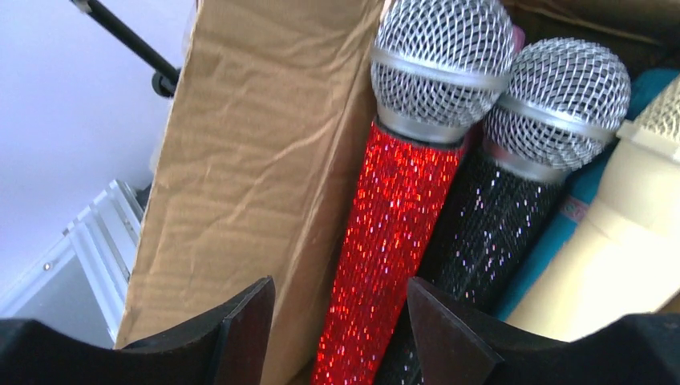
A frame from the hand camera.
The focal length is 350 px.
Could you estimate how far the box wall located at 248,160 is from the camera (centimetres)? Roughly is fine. Depth: 13 cm.
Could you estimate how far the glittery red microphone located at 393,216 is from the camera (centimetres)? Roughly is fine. Depth: 14 cm.
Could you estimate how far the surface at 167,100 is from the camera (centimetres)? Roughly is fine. Depth: 42 cm.
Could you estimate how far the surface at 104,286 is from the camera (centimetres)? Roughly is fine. Depth: 40 cm.
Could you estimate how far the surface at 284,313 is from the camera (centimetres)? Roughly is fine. Depth: 17 cm.
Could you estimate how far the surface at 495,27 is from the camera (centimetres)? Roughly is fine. Depth: 11 cm.
